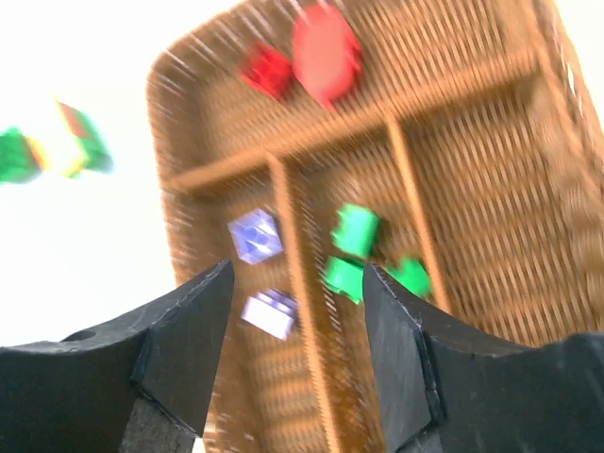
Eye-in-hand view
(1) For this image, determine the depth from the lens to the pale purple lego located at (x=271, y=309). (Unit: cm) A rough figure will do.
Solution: 28 centimeters.
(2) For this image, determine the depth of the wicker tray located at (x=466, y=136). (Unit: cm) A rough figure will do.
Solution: 27 centimeters.
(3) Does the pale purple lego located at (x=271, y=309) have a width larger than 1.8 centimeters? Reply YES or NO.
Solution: YES.
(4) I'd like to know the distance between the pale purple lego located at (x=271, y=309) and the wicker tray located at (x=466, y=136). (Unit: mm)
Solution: 196 millimeters.
